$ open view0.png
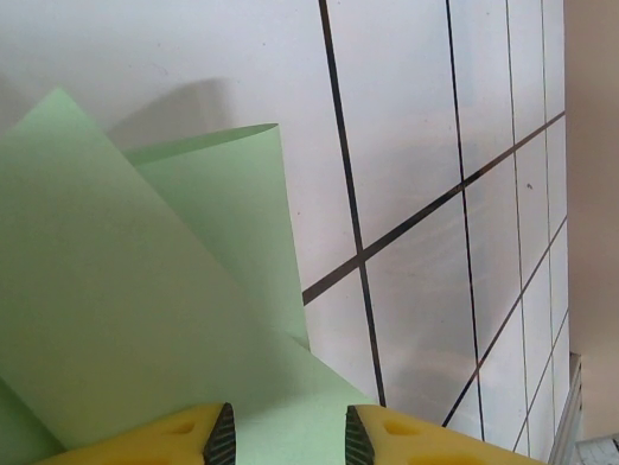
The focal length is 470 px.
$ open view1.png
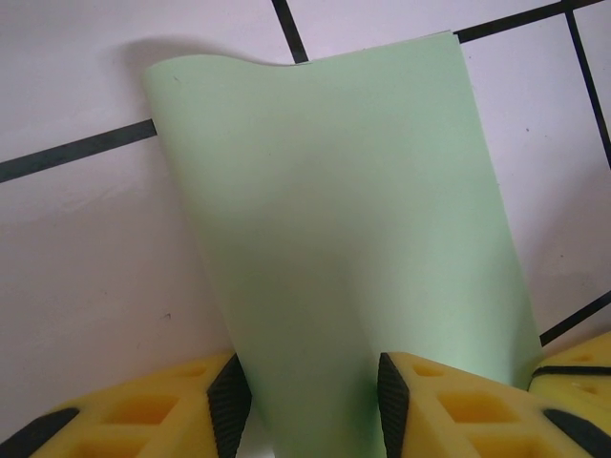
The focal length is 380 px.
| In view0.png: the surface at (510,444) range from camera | 31.7 cm |
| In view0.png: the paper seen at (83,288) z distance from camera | 7.3 cm |
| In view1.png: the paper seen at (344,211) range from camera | 10.1 cm |
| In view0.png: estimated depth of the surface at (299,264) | 12.5 cm |
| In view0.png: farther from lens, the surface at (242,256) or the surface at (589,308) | The surface at (589,308) |
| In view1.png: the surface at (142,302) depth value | 8.7 cm |
